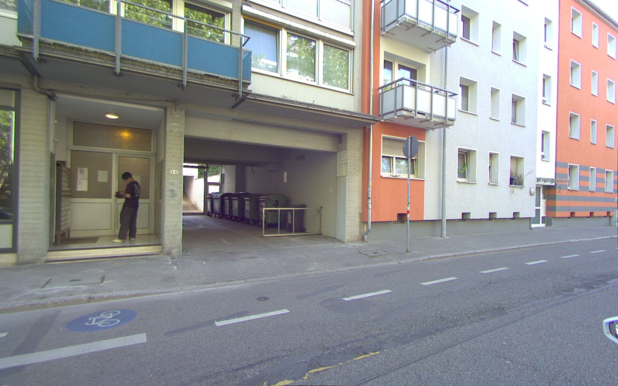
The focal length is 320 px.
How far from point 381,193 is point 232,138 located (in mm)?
5099

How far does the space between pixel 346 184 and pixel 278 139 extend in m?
2.53

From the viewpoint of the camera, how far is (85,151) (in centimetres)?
867

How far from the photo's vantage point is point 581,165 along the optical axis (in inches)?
729

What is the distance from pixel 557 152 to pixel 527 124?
3.41m

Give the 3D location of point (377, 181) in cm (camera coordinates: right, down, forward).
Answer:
(220, -43, 1051)

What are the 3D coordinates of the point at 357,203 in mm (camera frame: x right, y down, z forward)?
(1510, 248, 10333)

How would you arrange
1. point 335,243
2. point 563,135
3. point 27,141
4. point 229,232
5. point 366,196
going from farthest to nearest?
1. point 563,135
2. point 229,232
3. point 366,196
4. point 335,243
5. point 27,141

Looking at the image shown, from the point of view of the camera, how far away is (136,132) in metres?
9.25

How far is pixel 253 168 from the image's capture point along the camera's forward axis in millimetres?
17655

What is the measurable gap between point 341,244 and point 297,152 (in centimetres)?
508

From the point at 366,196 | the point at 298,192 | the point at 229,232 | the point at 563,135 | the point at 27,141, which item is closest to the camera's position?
the point at 27,141

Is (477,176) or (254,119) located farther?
(477,176)

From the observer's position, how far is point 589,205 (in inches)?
752

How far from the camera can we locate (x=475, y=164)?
43.7 ft

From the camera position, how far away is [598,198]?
65.0ft

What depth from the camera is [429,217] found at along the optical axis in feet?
39.8

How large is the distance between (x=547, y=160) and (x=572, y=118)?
3.91 meters

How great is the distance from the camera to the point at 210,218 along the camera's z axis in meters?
16.5

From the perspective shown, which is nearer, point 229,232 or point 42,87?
point 42,87

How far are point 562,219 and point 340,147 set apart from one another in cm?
1532

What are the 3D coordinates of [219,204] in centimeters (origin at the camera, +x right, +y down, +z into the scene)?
(-524, 50, 1800)
